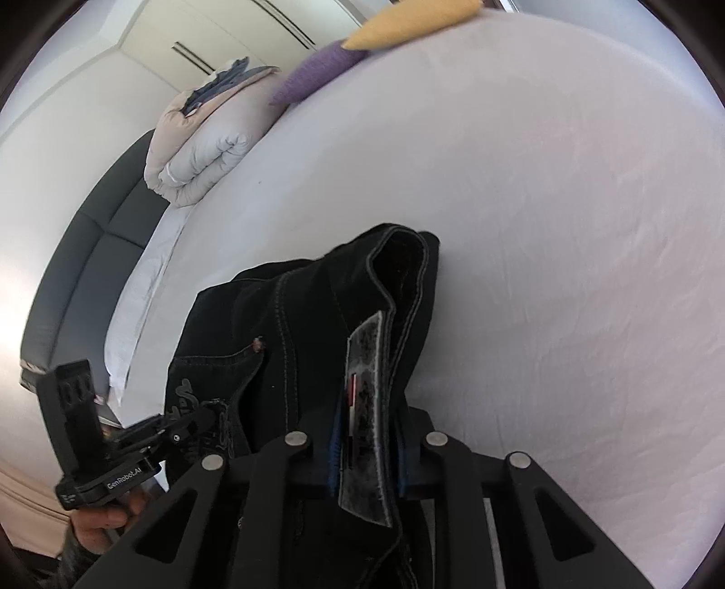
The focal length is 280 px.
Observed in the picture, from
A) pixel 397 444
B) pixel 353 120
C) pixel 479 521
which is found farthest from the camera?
pixel 353 120

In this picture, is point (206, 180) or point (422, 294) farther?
point (206, 180)

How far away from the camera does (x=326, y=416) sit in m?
0.091

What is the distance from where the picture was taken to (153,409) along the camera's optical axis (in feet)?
1.304

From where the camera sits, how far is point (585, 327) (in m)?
0.094

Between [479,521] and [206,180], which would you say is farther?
[206,180]

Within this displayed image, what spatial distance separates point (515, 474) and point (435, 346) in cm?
8.3

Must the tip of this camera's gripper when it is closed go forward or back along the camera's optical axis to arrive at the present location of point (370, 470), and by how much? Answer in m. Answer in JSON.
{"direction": "back", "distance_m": 0.050}

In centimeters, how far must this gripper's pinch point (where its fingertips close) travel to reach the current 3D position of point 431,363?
3.6

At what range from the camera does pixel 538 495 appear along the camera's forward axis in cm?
5.2

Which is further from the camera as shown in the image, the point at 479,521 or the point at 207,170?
the point at 207,170

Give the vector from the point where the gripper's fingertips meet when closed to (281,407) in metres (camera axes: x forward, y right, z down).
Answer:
(0.035, -0.051, 0.023)

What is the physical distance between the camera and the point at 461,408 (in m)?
0.116

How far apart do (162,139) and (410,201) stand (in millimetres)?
1210

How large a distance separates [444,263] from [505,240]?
0.126 ft

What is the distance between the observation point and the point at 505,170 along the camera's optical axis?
153 mm

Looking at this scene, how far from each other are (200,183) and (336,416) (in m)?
1.332

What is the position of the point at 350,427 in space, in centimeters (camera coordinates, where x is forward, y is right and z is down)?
(9.4, -0.4, 4.1)

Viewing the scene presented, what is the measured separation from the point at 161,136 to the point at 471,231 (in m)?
1.263

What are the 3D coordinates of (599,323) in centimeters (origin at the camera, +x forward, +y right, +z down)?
(9.0, 10.4, 0.5)

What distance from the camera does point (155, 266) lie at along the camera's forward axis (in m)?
1.054

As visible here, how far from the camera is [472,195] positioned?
0.163 metres

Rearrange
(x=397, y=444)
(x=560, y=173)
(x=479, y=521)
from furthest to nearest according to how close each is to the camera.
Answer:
(x=560, y=173), (x=397, y=444), (x=479, y=521)

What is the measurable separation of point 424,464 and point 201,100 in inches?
50.29

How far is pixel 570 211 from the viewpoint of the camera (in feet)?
0.376

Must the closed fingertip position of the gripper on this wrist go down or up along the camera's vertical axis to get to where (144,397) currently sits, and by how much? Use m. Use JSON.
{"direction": "down", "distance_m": 0.154}

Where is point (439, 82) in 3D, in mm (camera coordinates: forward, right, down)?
(264, 102, -299)
